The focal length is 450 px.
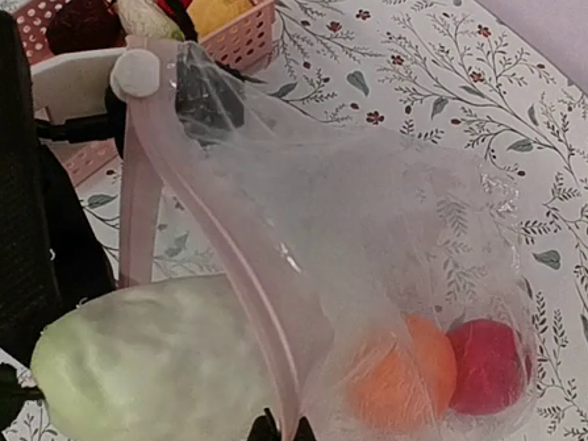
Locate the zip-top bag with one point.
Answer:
(379, 232)

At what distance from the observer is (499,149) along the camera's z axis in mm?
413

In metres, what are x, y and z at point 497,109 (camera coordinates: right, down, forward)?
(0.215, -0.114, 0.428)

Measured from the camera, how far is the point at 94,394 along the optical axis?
104 millimetres

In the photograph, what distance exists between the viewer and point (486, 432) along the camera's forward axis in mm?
317

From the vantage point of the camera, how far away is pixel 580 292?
1.193 ft

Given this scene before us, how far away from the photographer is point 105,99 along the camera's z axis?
14.0 centimetres

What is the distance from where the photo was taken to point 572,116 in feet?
1.397

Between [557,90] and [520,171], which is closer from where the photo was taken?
[520,171]

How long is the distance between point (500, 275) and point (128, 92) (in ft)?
1.097

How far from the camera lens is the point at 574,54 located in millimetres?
433

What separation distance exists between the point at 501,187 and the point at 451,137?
70mm

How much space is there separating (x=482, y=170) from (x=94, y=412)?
1.290ft

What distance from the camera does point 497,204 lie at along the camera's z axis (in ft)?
1.278

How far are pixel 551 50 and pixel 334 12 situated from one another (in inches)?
10.64

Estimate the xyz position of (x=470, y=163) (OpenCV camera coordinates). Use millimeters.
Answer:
(169, -53, 405)

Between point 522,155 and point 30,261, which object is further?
point 522,155

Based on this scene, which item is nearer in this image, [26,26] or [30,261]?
[30,261]
